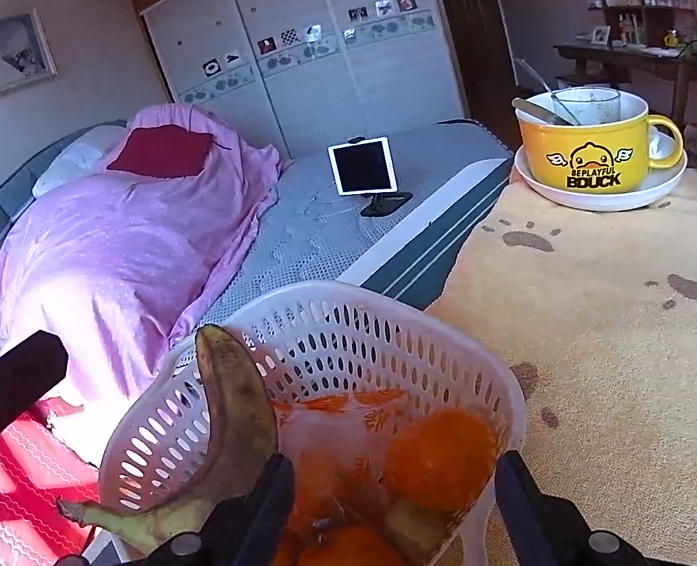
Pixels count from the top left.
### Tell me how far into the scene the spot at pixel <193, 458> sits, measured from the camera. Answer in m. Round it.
0.21 metres or so.

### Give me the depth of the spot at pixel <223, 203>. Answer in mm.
About 1563 millimetres.

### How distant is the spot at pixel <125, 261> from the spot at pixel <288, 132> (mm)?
2773 millimetres or so.

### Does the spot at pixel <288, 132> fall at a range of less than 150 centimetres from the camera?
no

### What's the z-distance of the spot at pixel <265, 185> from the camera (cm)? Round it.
That's 202 centimetres.

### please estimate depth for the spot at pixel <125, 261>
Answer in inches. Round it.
I'd estimate 41 inches.

